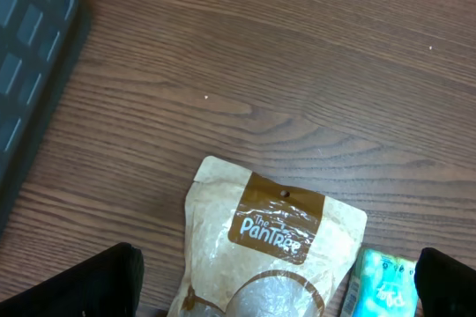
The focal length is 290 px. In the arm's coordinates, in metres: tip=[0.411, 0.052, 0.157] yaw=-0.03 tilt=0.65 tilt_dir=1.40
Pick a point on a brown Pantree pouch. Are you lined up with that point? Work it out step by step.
Brown Pantree pouch: at (274, 234)
Spot straight below the gripper: (257, 232)
Offset right in the image ≈ 0.013 m
Offset up in the image ≈ -0.003 m
Image right, in the arm's axes = (cos(yaw), sin(yaw)) = (cos(-0.03), sin(-0.03)) = (1.000, -0.030)
Image up, in the arm's axes = (-sin(yaw), cos(yaw)) = (0.030, 1.000)
Move = offset right × image right + offset up × image up = 0.013 × (1.000, -0.030) + (-0.003) × (0.030, 1.000) = (0.013, -0.003) m
New position = tip + move = (0.411, 0.052) + (0.013, -0.003) = (0.424, 0.049) m
Length of the move = √(0.013² + (-0.003)²) = 0.013 m
Lined up (within 0.02 m)? 0.013 < 0.02, so yes
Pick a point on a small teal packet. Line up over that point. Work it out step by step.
Small teal packet: at (383, 296)
Spot straight below the gripper: (257, 232)
Offset right in the image ≈ 0.102 m
Offset up in the image ≈ -0.051 m
Image right, in the arm's axes = (cos(yaw), sin(yaw)) = (cos(-0.03), sin(-0.03)) = (1.000, -0.030)
Image up, in the arm's axes = (-sin(yaw), cos(yaw)) = (0.030, 1.000)
Move = offset right × image right + offset up × image up = 0.102 × (1.000, -0.030) + (-0.051) × (0.030, 1.000) = (0.100, -0.054) m
New position = tip + move = (0.411, 0.052) + (0.100, -0.054) = (0.511, -0.002) m
Length of the move = √(0.100² + (-0.054)²) = 0.114 m
Lined up before the move (within 0.02 m)? 0.114 ≥ 0.02, so no
